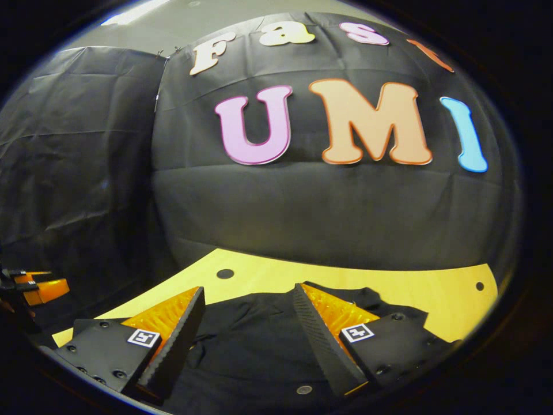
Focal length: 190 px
pixel 362,276 camera distance: 48.8cm
3D dist pixel 252,206 to pixel 339,285: 41.8cm
nearer to lens (pixel 195,138 / pixel 265,283): pixel 265,283
pixel 252,206 depth value: 68.2cm
lens-to-pixel 294,256 distance: 66.2cm
pixel 339,285 z-depth: 46.3cm
